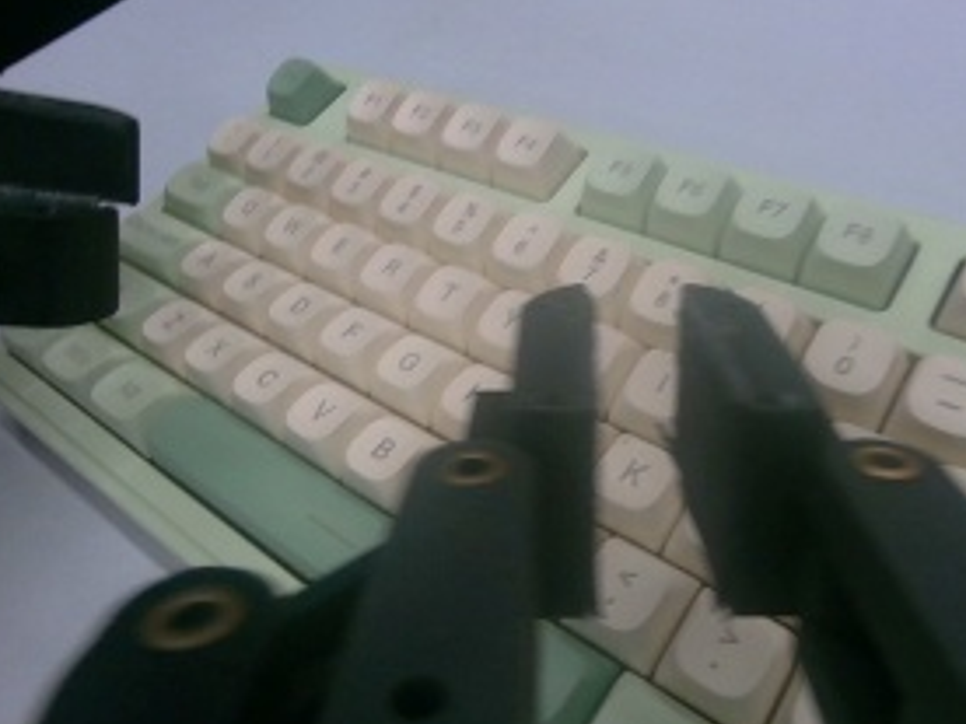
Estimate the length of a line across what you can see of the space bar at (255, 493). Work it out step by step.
Real size ≈ 1.8 cm
Edges: (235, 524), (285, 448)
Size in pixels = sqrt((285 - 235)^2 + (524 - 448)^2) = 91 px
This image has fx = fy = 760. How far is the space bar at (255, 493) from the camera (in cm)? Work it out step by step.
Distance from the camera = focal length * real size / size in pixels = 760 * 1.8 / 91 = 15.0 cm
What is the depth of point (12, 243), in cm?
13.1
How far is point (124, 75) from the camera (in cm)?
34.9
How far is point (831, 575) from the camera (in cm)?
7.3
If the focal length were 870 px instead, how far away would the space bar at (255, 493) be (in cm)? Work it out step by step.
Distance from the camera = focal length * real size / size in pixels = 870 * 1.8 / 91 = 17.2 cm
